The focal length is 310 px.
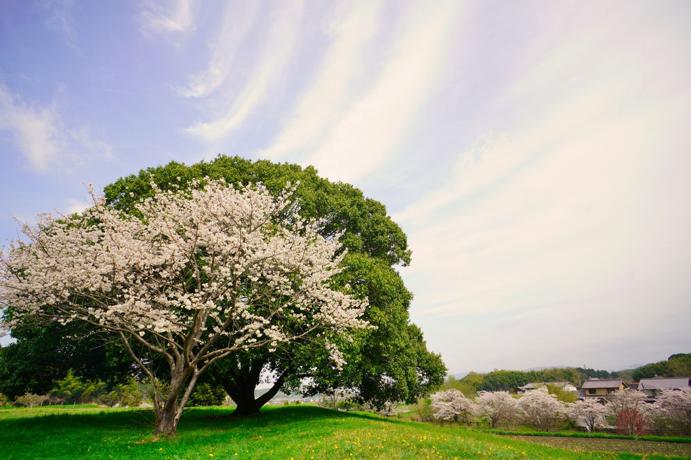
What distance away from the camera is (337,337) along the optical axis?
44.1 feet

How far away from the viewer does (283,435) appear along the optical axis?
11.6 metres

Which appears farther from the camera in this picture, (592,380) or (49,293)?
(592,380)

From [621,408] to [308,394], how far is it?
34.3m

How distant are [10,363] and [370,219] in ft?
70.5

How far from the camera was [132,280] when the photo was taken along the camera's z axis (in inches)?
515

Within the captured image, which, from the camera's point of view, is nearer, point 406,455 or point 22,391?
point 406,455

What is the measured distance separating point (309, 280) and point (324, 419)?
23.8 ft

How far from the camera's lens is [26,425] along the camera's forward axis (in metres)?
11.5

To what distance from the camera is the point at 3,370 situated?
1578 cm

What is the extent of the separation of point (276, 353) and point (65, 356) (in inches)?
451

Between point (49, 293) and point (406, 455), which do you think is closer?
point (406, 455)

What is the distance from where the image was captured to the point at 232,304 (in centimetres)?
1216

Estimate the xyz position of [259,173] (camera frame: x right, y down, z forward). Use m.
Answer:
(-5.48, -3.57, 19.42)

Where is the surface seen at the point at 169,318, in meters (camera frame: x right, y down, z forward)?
(-6.82, 3.42, 11.88)

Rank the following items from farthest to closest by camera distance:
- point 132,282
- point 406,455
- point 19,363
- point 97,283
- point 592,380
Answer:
1. point 592,380
2. point 19,363
3. point 132,282
4. point 97,283
5. point 406,455

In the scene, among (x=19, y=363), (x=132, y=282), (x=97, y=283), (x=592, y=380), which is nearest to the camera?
(x=97, y=283)

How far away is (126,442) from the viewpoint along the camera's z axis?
9828 millimetres

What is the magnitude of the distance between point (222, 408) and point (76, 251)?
19360mm

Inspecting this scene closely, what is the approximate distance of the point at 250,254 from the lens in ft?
39.3

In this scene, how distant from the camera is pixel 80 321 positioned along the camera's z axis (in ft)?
49.1

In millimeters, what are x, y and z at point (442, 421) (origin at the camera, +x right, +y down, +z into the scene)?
(12186, 24115, 38656)

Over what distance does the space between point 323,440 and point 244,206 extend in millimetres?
9120
